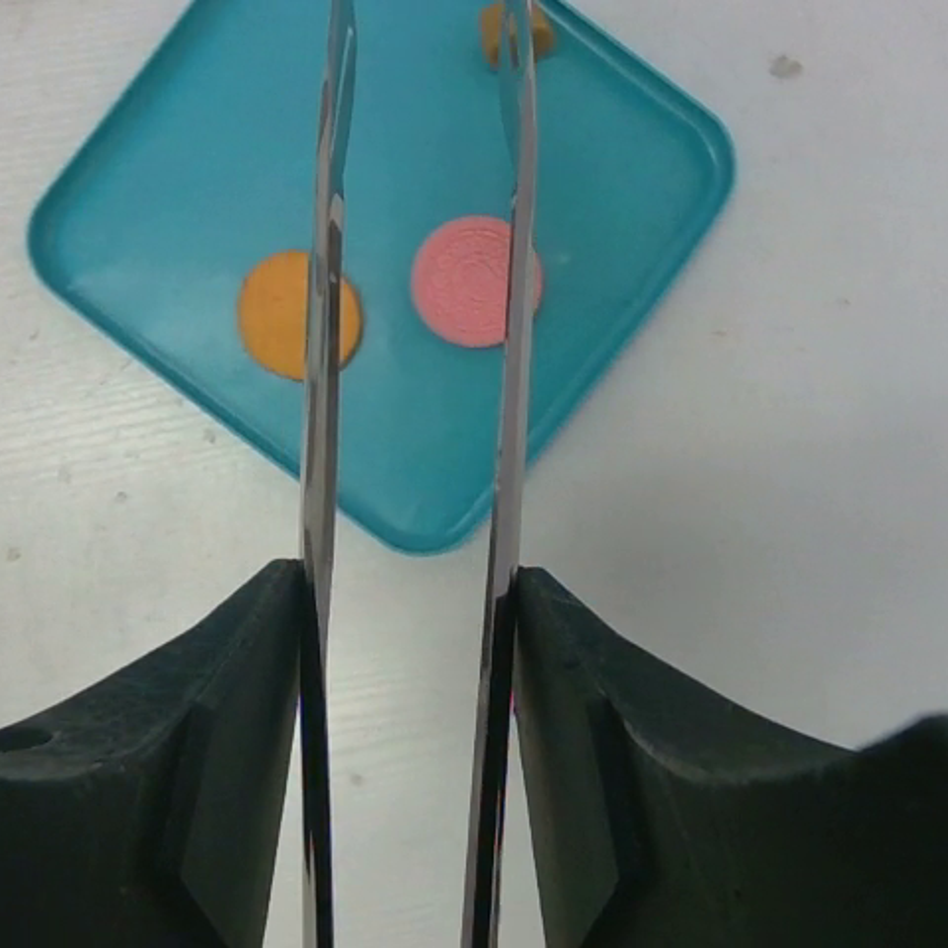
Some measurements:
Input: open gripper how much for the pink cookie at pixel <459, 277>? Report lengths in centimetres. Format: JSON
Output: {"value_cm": 3.2}
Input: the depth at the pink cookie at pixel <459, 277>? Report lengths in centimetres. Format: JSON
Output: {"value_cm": 29.3}
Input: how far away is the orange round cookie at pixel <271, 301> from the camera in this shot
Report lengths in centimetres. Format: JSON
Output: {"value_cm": 29.0}
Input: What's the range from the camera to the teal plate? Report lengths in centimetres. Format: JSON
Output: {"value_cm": 29.7}
